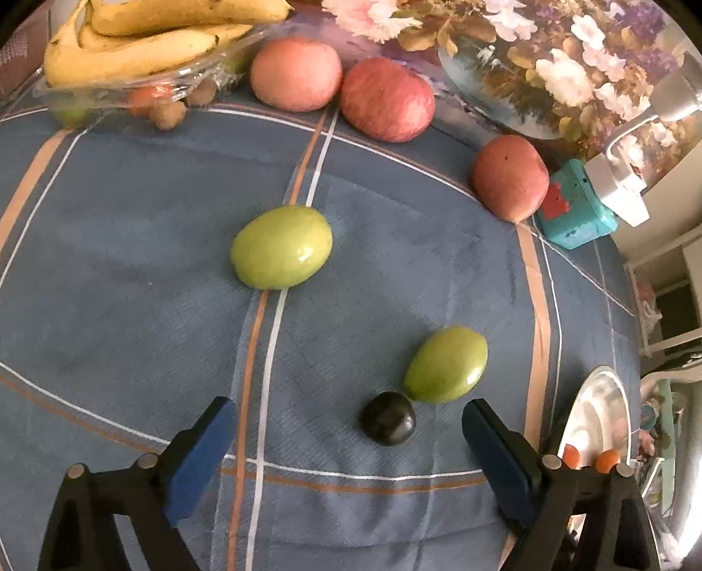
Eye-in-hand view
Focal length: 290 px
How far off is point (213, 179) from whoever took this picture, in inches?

Around 6.3 inches.

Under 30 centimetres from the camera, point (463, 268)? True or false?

True.

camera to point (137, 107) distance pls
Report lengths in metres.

Around 0.140 metres.

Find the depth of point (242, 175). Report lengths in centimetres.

Around 16.7 centimetres.

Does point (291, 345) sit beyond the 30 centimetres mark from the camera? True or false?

False.

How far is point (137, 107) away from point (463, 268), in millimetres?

Around 267 millimetres.

